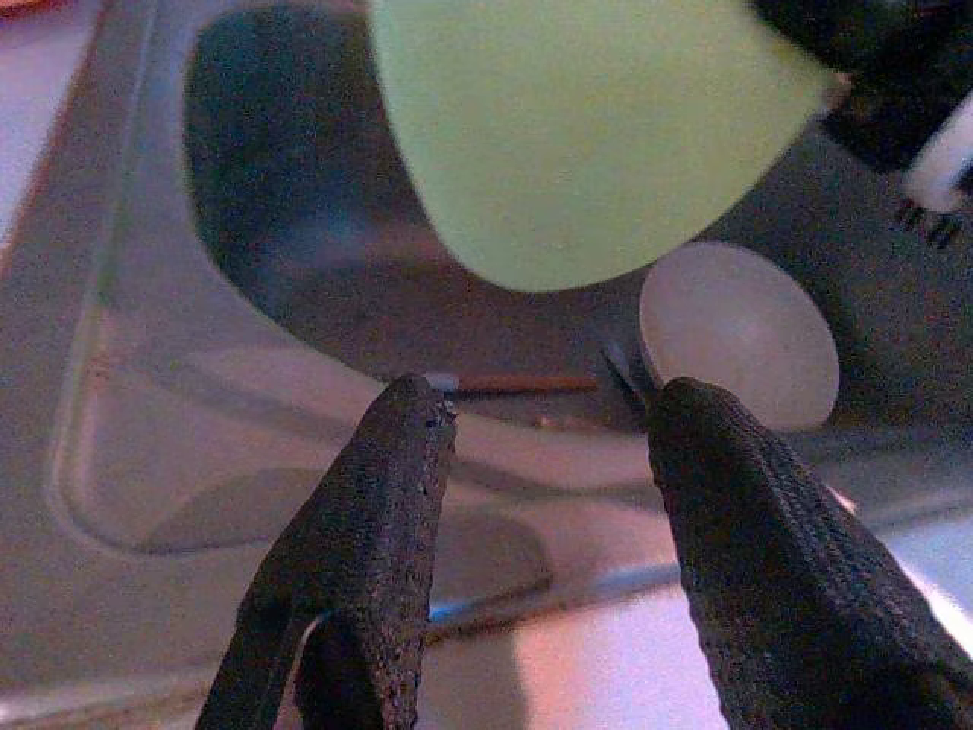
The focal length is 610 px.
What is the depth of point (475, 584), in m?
0.112
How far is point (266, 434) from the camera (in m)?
0.125
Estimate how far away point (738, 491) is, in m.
0.074
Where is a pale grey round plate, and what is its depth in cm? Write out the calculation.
Pixel: (741, 336)
Edges: (639, 307), (836, 358)
Span in pixels = √((836 - 639)² + (358 - 307)²) = 203 px
Physical span ≈ 16.3 cm
Depth = focal length · physical span / span in pixels = 610 · 16.3 / 203 = 49.0 cm
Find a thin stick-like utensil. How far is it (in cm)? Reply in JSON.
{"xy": [517, 385], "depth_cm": 41.9}
